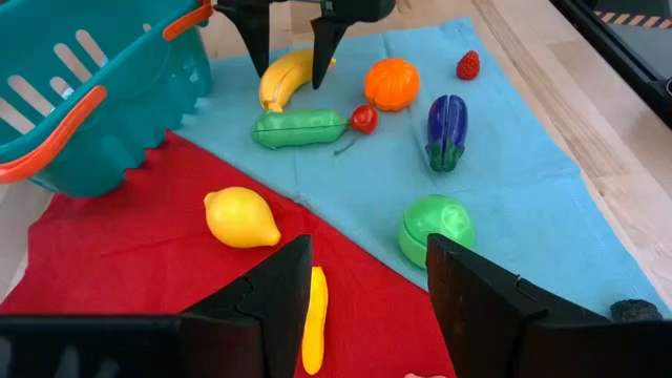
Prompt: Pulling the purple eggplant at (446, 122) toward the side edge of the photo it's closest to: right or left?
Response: right

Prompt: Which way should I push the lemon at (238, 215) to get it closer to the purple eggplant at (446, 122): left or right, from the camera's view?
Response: right

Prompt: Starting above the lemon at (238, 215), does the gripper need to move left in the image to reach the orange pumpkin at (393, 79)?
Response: no

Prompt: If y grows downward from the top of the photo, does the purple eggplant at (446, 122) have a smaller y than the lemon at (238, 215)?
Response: yes

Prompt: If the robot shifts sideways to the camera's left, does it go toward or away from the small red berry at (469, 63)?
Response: away from

